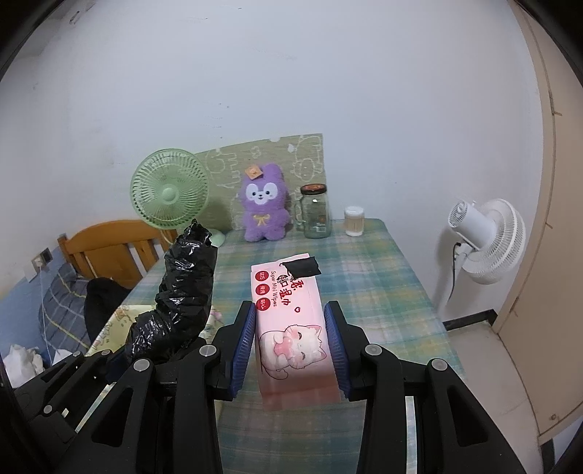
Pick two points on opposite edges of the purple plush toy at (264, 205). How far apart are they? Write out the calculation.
Physical size ≈ 18.5 cm
Edge pixels: (260, 176), (269, 239)
Size in pixels = √((269 - 260)² + (239 - 176)²) = 64 px
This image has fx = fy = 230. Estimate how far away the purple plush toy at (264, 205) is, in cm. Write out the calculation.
Distance from the camera = focal length × physical size / size in pixels = 230 × 18.5 / 64 = 66.5 cm
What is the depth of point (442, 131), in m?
0.529
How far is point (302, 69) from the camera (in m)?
0.486
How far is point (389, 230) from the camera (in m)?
0.719
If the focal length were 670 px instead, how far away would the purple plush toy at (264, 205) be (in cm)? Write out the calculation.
Distance from the camera = focal length × physical size / size in pixels = 670 × 18.5 / 64 = 193.7 cm
